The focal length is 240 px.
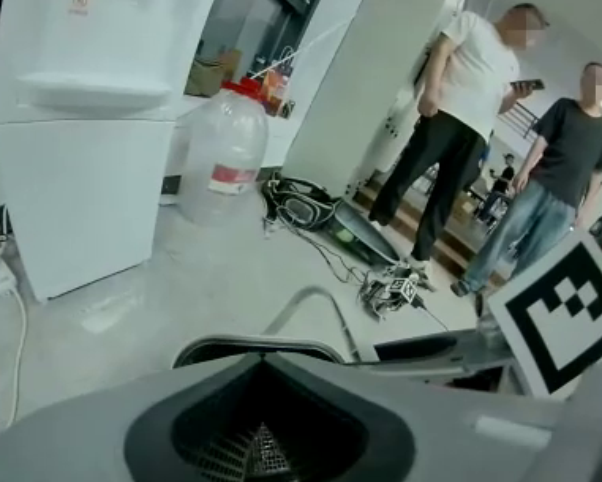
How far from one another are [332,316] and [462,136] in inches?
43.49

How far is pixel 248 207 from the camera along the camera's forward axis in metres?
1.096

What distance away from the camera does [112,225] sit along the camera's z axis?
1.298ft

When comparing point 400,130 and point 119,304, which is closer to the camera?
point 119,304

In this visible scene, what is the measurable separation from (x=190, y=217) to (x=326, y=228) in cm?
66.1

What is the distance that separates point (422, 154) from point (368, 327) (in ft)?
3.025

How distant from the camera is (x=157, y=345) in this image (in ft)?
1.438

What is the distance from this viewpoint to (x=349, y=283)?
1.004m

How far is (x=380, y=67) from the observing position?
1.116 metres

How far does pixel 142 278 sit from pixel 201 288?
0.533ft

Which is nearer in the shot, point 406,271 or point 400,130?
point 406,271

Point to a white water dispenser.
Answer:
[111,43]

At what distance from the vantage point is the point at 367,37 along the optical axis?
3.537 feet

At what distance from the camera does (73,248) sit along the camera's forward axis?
0.339m

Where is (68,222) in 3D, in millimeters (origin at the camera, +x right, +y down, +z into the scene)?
(-406, -35, 302)

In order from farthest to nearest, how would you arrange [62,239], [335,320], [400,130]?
1. [400,130]
2. [335,320]
3. [62,239]

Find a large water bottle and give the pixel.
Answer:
(226, 155)

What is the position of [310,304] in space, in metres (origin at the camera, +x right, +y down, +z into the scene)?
(0.035, 0.213, 0.794)

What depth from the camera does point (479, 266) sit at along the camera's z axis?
5.009 ft
